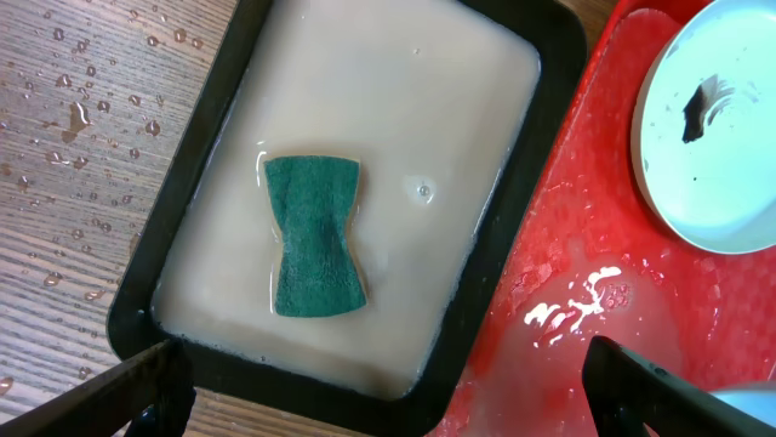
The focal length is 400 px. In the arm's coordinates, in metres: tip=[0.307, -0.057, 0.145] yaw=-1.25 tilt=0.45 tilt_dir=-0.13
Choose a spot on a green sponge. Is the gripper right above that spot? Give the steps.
Green sponge: pixel (311, 181)
Going straight down, the gripper lands at: (335, 263)
Offset right in the picture ≈ -0.015 m
Offset up in the picture ≈ 0.049 m
Picture right, in the arm's axes = (cos(yaw), sin(yaw)) = (cos(-1.25), sin(-1.25)) = (0.315, -0.949)
Picture up, in the arm's axes = (-sin(yaw), cos(yaw)) = (0.949, 0.315)
Move = offset right × picture right + offset up × picture up = -0.015 × (0.315, -0.949) + 0.049 × (0.949, 0.315) = (0.042, 0.030) m
New position = tip + move = (0.307, -0.057) + (0.042, 0.030) = (0.349, -0.027) m
Length of the move = √(0.042² + 0.030²) = 0.052 m
Lined up (within 0.02 m)? 0.052 ≥ 0.02, so no
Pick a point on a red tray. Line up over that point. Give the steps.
Red tray: pixel (604, 277)
Going straight down, the gripper lands at: (335, 263)
Offset right in the picture ≈ 0.196 m
Offset up in the picture ≈ -0.017 m
Picture right, in the arm's axes = (cos(yaw), sin(yaw)) = (cos(-1.25), sin(-1.25)) = (0.315, -0.949)
Picture up, in the arm's axes = (-sin(yaw), cos(yaw)) = (0.949, 0.315)
Move = offset right × picture right + offset up × picture up = 0.196 × (0.315, -0.949) + (-0.017) × (0.949, 0.315) = (0.046, -0.191) m
New position = tip + move = (0.307, -0.057) + (0.046, -0.191) = (0.353, -0.248) m
Length of the move = √(0.046² + (-0.191)²) = 0.196 m
Lined up to begin with (within 0.02 m)? 0.196 ≥ 0.02, so no
